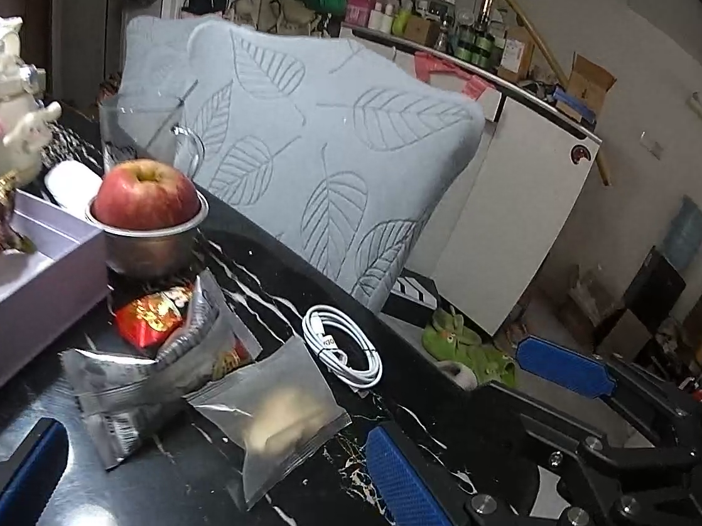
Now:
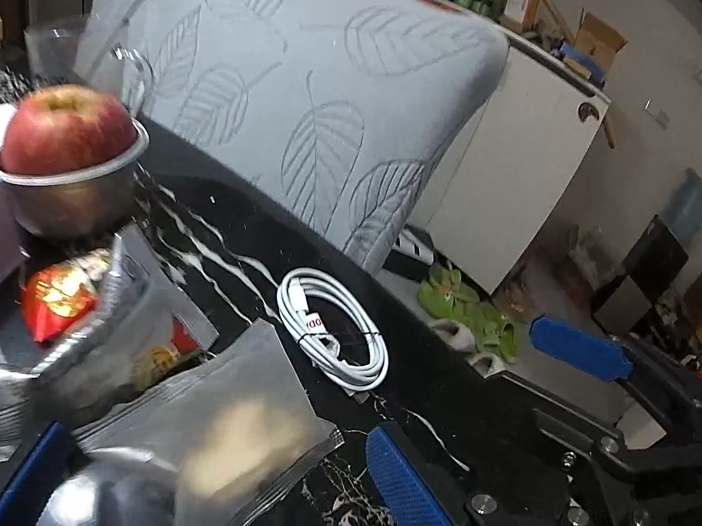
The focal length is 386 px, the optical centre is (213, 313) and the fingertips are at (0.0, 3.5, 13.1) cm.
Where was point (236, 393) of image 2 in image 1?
[278, 383]
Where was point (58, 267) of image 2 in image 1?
[151, 297]
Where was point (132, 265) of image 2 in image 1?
[208, 297]
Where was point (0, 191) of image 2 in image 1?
[101, 238]
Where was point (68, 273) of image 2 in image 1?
[161, 301]
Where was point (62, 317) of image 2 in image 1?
[157, 331]
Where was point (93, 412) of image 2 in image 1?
[187, 389]
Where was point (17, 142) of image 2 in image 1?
[115, 202]
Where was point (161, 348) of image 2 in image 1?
[228, 352]
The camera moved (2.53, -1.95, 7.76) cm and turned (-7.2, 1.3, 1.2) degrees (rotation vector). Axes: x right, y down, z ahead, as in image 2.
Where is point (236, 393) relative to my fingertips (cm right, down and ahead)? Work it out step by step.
Match in image 1: (278, 383)
Lens distortion: small
Without the rotation = (278, 383) rotated by (7.2, -1.3, -1.2) degrees = (269, 332)
Parallax in y = 332 - 393 = -61 px
Pixels from centre = 332 - 313 = 19 px
Depth = (focal length * move down - pixels from centre * move ahead) / parallax = (386 * (-1.95) - 19 * 7.76) / (-61) = (-752.7 - 147.44) / (-61) = -900.14 / (-61) = 14.8 cm
Right of the camera = (x - centre x) * depth / focal length = (236 - 213) * 14.8 / 386 = 0.9 cm
Down from the camera = (y - centre y) * depth / focal length = (393 - 313) * 14.8 / 386 = 3.1 cm
From the fingertips = (right, down, depth) - fingertips = (0.9, 3.1, 14.8) - (0.0, 3.5, 13.1) = (0.9, -0.4, 1.7) cm
If I closed now, would that point be between the fingertips? no
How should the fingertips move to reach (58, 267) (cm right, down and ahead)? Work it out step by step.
Match in image 1: (151, 297)
Lens distortion: too large to triangulate
Estimated depth ≈ 16.9 cm
Right of the camera ≈ -7.2 cm
Down from the camera ≈ -2.1 cm
From the fingertips = (right, down, depth) - fingertips = (-7.2, -2.1, 16.9) - (0.0, 3.5, 13.1) = (-7.2, -5.6, 3.8) cm
If I closed now, would that point be between the fingertips? no
